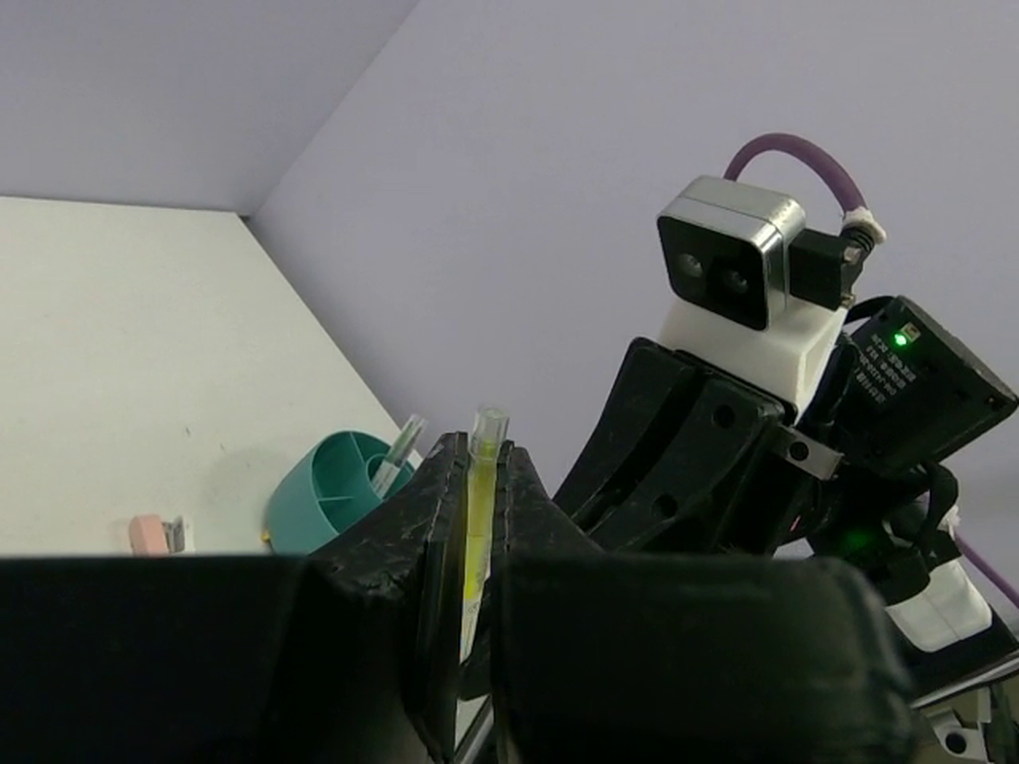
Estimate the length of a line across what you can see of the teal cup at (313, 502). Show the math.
True size ≈ 14.4 cm
Opposite edges: (269, 540), (384, 444)
Size in pixels = √((384 - 269)² + (540 - 444)²) = 150 px
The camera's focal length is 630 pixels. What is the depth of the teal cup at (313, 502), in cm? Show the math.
Depth = focal length · true size / size in pixels = 630 · 14.4 / 150 = 60.5 cm
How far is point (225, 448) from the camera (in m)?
0.62
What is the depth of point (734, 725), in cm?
2.9
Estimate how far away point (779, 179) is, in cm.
67.2
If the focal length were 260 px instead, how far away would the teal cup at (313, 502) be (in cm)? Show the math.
Depth = focal length · true size / size in pixels = 260 · 14.4 / 150 = 25.0 cm
